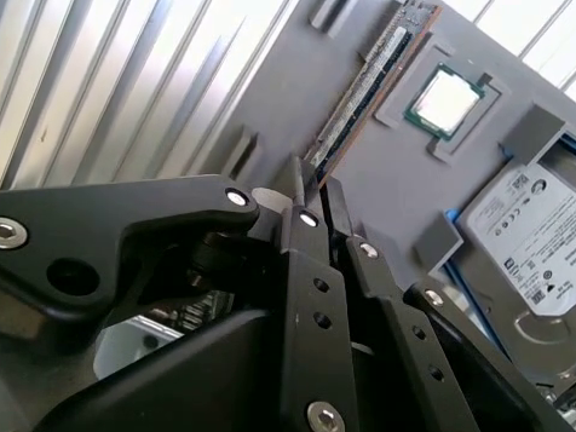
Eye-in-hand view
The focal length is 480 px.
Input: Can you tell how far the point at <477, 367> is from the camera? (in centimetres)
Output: That's 10.1 cm.
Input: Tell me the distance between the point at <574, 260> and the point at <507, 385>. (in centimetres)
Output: That's roughly 17.8 cm.
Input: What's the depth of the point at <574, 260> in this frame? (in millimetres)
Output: About 242 mm.
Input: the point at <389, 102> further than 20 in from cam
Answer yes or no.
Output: No.
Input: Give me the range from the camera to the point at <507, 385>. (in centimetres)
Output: About 9.6 cm.
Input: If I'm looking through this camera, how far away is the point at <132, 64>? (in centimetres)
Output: The camera is 29.0 cm from the point at <132, 64>.
